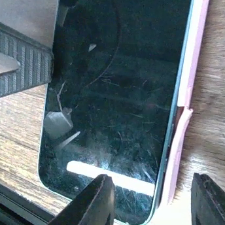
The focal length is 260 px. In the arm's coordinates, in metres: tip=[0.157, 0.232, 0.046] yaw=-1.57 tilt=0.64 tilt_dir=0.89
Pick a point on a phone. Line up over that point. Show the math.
Phone: pixel (124, 59)
Spot straight below the gripper: (177, 172)
Gap right in the picture: about -0.025 m
Gap up in the picture: about 0.051 m
Picture right, in the arm's axes = (cos(yaw), sin(yaw)) = (cos(-1.57), sin(-1.57)) = (0.001, -1.000)
Picture up, in the arm's axes = (-sin(yaw), cos(yaw)) = (1.000, 0.001)
Move = gap right * picture right + gap up * picture up = -0.025 * (0.001, -1.000) + 0.051 * (1.000, 0.001) = (0.051, 0.025) m
Target = tip + move = (0.157, 0.232) + (0.051, 0.025) = (0.208, 0.257) m
Length of the move = sqrt(0.051^2 + 0.025^2) = 0.057 m
Lined up before moving (within 0.02 m)? 0.057 >= 0.02, so no
